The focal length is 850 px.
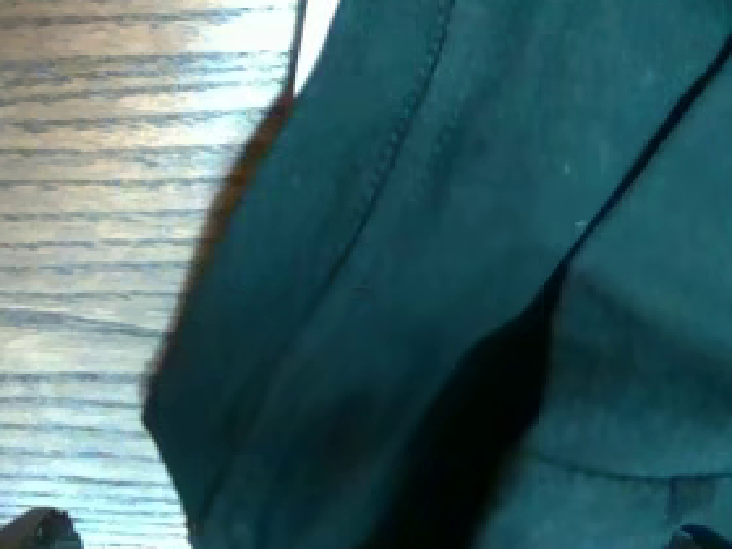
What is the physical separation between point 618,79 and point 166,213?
0.278 ft

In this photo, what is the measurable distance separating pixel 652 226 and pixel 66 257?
4.32 inches

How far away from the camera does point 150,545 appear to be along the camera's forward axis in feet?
0.577

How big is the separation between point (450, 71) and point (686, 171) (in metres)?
0.051

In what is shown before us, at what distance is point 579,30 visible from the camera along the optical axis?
0.487ft

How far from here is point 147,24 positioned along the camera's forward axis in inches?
5.49

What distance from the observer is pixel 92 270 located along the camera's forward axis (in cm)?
15.3

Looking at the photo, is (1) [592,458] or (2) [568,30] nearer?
(2) [568,30]

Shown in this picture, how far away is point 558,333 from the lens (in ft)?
0.563

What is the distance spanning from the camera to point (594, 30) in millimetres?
149

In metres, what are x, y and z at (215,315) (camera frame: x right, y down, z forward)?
(-0.028, 0.007, 0.158)

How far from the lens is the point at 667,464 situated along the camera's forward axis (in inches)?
7.04

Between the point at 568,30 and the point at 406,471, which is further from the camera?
the point at 406,471

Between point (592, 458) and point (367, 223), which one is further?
point (592, 458)

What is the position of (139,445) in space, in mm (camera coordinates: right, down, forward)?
(-44, 33, 167)

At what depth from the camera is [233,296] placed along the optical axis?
0.158 meters

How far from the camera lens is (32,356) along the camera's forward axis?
0.516ft

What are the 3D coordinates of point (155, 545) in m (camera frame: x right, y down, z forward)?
(-0.043, 0.056, 0.176)

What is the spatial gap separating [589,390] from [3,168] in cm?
11.9

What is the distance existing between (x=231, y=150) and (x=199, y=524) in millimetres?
76
